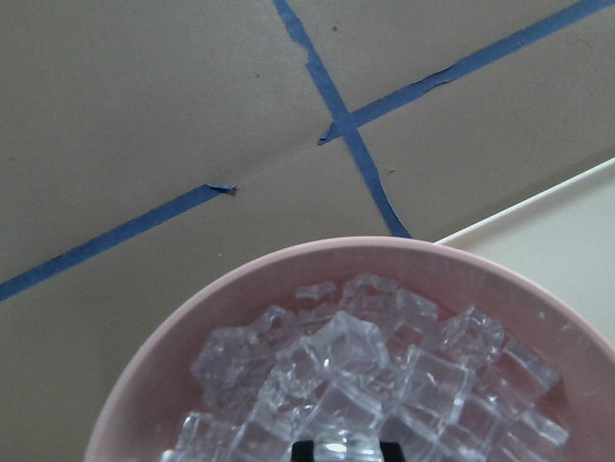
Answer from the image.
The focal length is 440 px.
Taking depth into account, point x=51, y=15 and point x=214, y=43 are 0.113 metres apart.
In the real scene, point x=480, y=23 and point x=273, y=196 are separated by 0.163 metres, point to point.
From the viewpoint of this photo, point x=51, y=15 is 0.291 metres away.
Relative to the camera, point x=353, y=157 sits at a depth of 0.263 metres.
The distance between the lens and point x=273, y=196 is 0.264 metres.
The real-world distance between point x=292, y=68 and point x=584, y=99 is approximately 0.172 metres.
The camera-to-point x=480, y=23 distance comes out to 0.267 metres.
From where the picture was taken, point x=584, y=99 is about 0.256 metres away.
